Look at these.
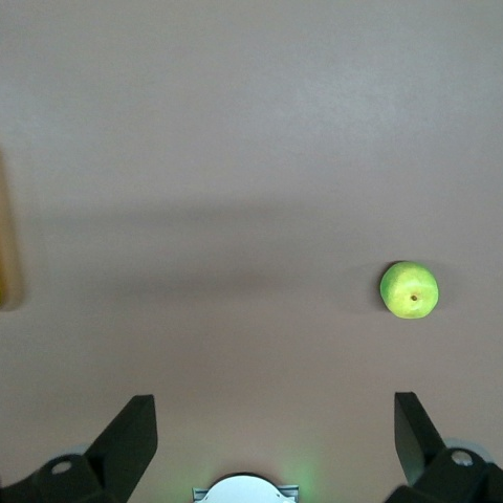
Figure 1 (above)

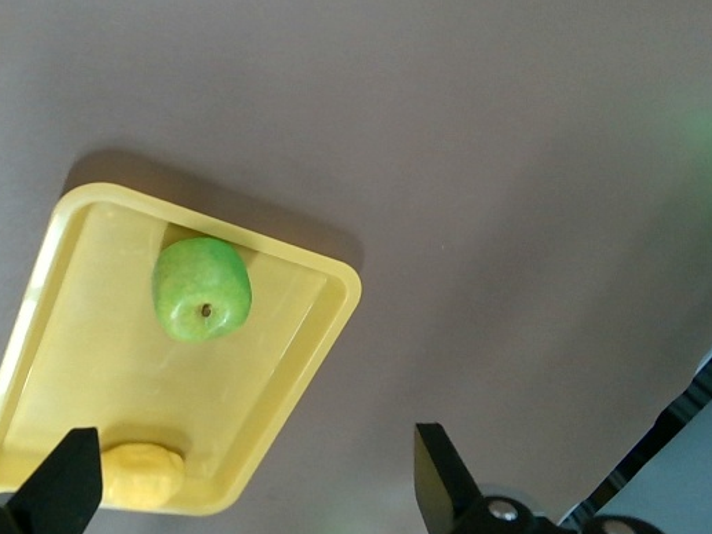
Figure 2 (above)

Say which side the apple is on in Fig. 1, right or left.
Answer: Right.
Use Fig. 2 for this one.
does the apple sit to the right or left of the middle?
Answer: Left.
